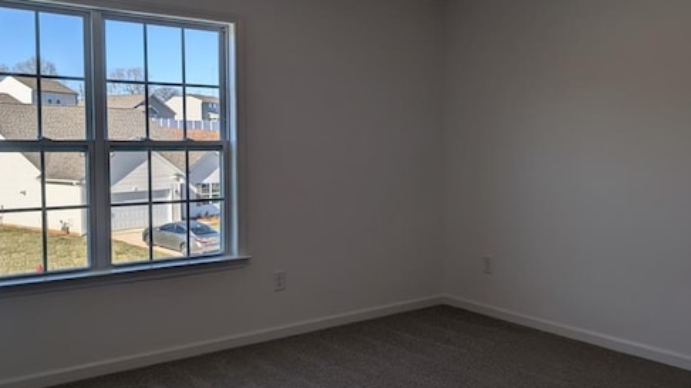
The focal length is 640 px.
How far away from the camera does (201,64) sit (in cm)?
396

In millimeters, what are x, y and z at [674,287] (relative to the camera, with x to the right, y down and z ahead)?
(1910, 546, 3586)

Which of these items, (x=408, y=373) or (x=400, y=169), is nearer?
(x=408, y=373)

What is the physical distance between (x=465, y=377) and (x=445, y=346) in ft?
1.77

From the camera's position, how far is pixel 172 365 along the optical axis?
3769 mm

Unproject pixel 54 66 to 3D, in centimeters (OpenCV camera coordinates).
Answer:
(-154, -68, 349)

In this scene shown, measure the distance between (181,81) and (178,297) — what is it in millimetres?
1295

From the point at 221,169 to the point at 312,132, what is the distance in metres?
0.67

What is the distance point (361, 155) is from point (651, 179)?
6.39 ft

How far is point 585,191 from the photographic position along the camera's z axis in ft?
13.2

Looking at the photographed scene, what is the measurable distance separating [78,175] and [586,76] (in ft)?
10.2

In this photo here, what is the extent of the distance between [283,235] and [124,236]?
3.27 ft

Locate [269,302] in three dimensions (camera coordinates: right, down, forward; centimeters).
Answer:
(-50, 71, 423)

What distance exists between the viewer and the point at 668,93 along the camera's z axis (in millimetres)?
3557

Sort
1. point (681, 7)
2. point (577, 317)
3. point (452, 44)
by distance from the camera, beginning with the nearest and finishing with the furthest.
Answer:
point (681, 7), point (577, 317), point (452, 44)

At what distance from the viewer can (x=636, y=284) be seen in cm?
378

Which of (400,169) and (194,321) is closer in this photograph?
(194,321)

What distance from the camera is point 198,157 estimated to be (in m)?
3.99

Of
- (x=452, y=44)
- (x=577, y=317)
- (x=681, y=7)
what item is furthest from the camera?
(x=452, y=44)

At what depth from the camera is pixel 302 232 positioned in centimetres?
434

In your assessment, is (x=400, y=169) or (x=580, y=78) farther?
(x=400, y=169)

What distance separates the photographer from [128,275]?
3.69m

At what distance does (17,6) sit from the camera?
338 centimetres
